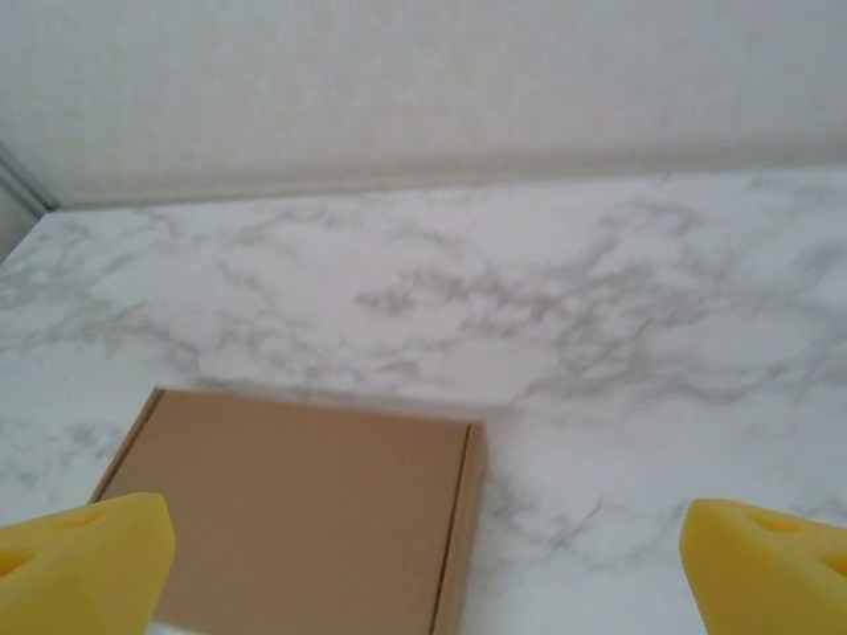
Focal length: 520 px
Operator: Is it a move to the right to line the TCP up with the cardboard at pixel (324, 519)? Reply YES or NO.
Robot: NO
Operator: What forward distance along the gripper's axis separates the fingertips from the cardboard? No need to be exact.
Robot: around 7 inches
